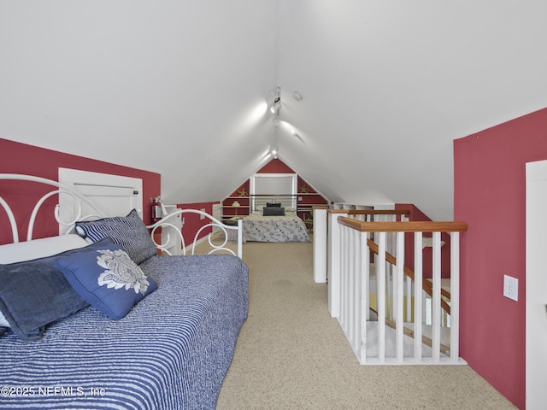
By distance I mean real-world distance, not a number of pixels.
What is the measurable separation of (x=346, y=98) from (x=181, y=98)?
137cm

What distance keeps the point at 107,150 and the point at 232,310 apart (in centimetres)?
160

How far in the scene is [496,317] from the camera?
4.47 ft

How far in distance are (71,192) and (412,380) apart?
241 cm

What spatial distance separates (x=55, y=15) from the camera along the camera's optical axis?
104 cm

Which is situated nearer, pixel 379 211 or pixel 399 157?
pixel 399 157

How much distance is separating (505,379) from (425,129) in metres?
1.46

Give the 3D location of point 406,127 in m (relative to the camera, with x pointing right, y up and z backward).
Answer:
(0.95, 0.56, -1.84)

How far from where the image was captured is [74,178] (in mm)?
1845

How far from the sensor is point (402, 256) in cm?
165

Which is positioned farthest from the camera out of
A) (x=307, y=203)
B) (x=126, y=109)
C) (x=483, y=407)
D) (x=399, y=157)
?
(x=307, y=203)

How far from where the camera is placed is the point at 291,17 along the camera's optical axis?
6.04 ft

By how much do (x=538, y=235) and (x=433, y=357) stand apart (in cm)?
95

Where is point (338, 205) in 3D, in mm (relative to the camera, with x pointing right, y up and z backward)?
(1476, -10, -5797)

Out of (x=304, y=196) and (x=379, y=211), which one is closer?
(x=379, y=211)

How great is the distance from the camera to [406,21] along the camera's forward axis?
1.23m

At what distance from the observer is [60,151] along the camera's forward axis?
173 centimetres

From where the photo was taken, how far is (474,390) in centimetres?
135

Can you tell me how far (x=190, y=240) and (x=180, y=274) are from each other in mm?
3664

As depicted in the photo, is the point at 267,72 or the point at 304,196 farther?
the point at 304,196

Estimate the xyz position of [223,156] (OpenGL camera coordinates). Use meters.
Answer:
(-0.82, 0.79, -4.20)

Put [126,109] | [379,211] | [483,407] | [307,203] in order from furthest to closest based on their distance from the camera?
[307,203] → [379,211] → [126,109] → [483,407]

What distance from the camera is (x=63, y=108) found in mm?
1439
